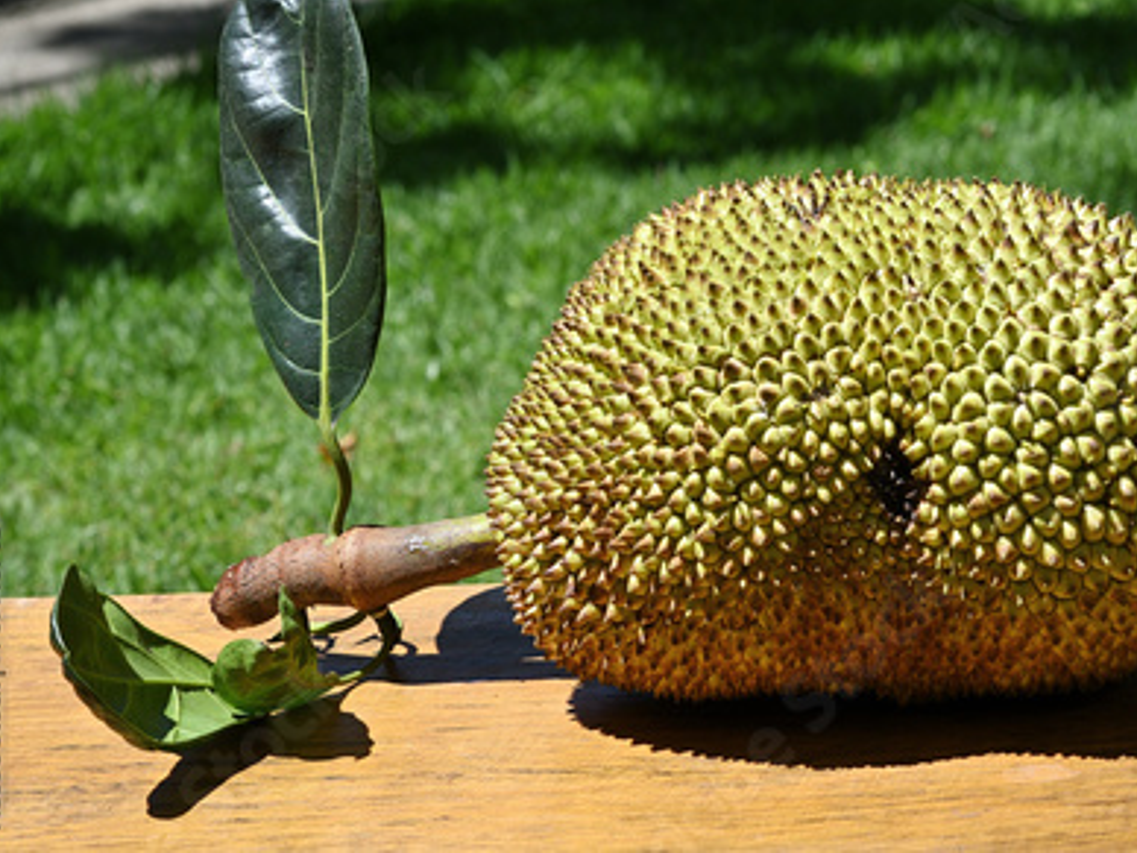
**Question:** How wide is the jackfruit stem @ column 356, row 567 from the gripper's point of view?
A) 3 cm
B) 1 cm
C) 6 cm
D) 12 cm
**Answer:** A

**Question:** For the log: distance between the jackfruit @ column 892, row 449 and the large green leaf @ column 303, row 171?
A) 10 cm
B) 22 cm
C) 49 cm
**Answer:** B

**Question:** How much distance separates the camera from the jackfruit stem @ column 356, row 567?
A) 85 cm
B) 44 cm
**Answer:** A

**Question:** The jackfruit stem @ column 356, row 567: how long?
A) 9 cm
B) 22 cm
C) 14 cm
**Answer:** A

